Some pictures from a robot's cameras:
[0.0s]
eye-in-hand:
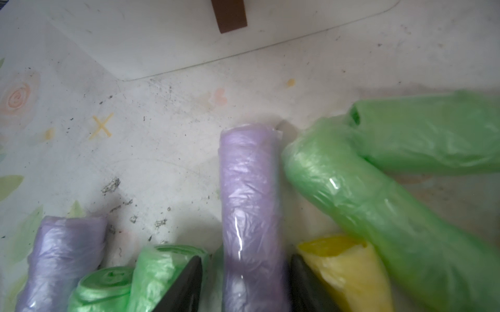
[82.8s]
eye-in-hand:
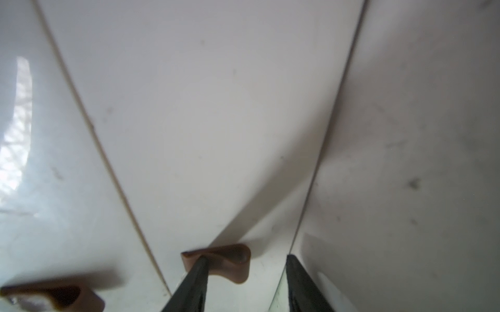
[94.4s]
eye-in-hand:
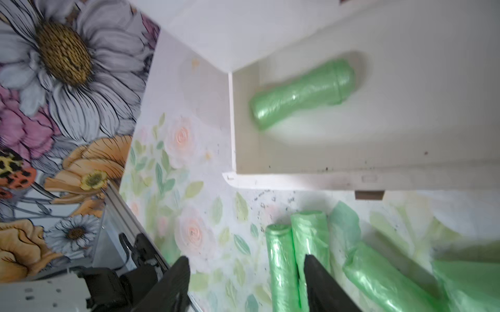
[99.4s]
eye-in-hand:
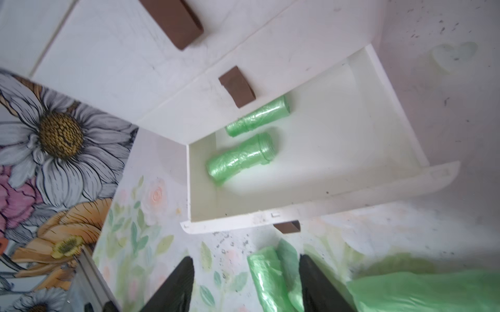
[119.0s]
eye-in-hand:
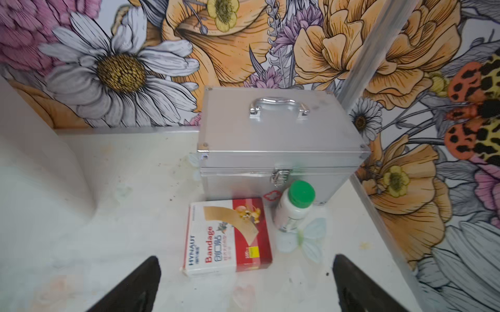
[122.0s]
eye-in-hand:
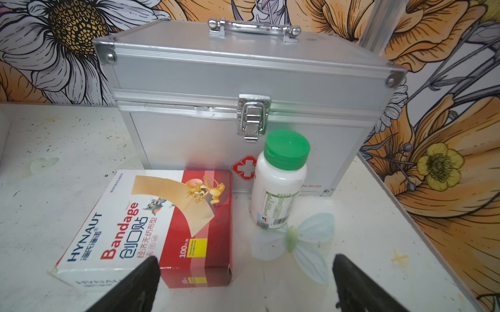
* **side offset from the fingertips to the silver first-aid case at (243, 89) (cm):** 0.3 left
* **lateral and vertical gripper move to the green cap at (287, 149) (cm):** 3.5 right, 3.0 up
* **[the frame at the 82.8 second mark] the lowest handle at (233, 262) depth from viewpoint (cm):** 9.3
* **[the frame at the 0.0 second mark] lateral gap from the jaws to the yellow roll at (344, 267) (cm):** 4.0 right
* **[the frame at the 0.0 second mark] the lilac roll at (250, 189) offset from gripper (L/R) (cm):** 0.2 right
